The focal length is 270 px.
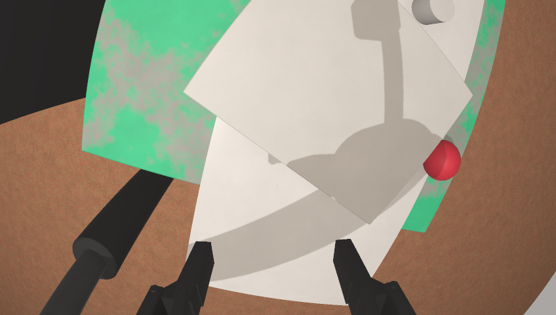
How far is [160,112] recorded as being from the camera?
0.304 metres

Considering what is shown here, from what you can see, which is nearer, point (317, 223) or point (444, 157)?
point (444, 157)

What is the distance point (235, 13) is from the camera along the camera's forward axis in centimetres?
27.4

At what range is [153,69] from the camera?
286 millimetres

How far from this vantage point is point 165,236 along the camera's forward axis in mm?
1297

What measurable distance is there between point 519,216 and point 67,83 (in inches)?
109.21

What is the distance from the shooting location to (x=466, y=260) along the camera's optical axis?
1.608 m

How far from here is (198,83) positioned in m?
0.214

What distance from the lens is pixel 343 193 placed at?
26.0 cm

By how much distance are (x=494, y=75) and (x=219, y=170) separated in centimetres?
161.7

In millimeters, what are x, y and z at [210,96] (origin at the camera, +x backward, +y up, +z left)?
(-219, 52, 57)

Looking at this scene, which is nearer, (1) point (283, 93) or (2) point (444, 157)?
(1) point (283, 93)

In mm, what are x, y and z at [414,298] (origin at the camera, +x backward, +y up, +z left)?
(-1668, -1064, -1034)

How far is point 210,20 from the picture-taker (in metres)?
0.274

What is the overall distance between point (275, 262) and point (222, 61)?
0.303 m

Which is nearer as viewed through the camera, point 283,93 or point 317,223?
point 283,93

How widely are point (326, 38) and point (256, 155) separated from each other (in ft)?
0.559

